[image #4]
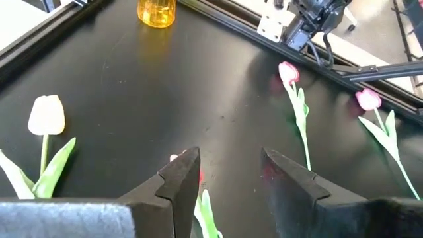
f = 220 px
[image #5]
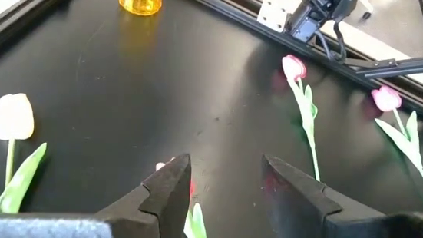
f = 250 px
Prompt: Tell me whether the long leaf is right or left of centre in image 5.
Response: left

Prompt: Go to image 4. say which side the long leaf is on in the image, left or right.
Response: left

